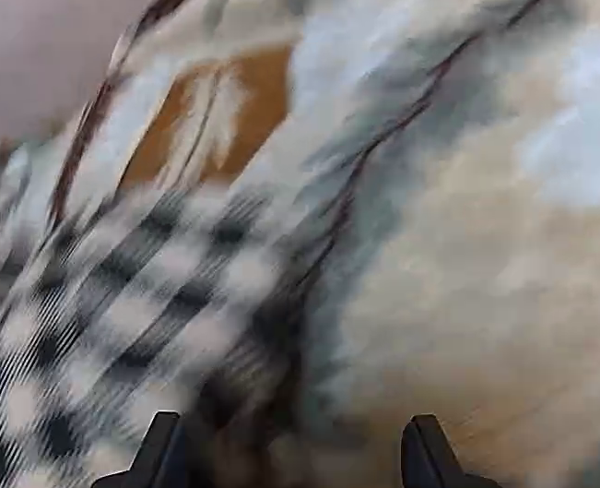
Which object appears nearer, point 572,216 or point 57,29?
point 572,216

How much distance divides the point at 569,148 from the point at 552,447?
92 mm

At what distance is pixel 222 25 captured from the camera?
346 mm

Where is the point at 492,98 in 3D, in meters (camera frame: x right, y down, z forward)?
(0.070, -0.054, 0.194)

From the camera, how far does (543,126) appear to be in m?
0.175

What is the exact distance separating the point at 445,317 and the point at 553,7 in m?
0.139

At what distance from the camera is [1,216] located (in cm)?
44.9

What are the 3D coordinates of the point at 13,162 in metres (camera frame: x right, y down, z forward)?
(-0.267, -0.079, 0.477)

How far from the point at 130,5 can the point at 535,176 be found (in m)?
0.381

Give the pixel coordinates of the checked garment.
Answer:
(83,309)

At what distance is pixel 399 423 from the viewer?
0.528ft

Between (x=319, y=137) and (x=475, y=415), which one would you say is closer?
(x=475, y=415)

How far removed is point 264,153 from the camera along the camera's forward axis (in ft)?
0.860

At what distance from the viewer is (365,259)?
0.198 meters

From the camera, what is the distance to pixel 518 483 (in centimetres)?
13.1

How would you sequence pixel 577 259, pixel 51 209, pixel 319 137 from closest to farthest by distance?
pixel 577 259 → pixel 319 137 → pixel 51 209

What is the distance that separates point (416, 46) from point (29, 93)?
37.7 cm

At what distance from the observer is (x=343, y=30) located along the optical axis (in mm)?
270
